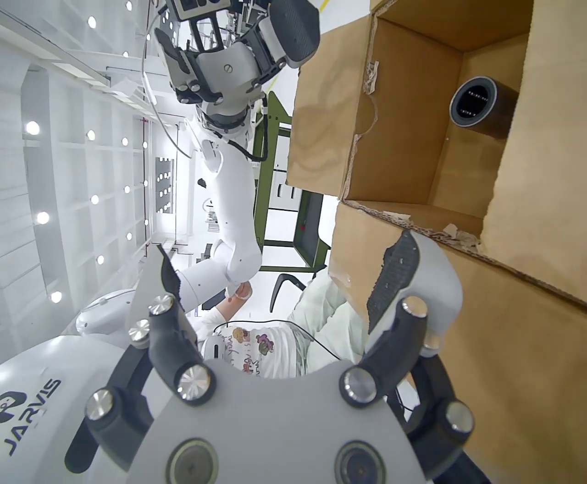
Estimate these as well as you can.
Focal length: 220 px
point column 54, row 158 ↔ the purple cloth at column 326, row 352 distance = Not visible
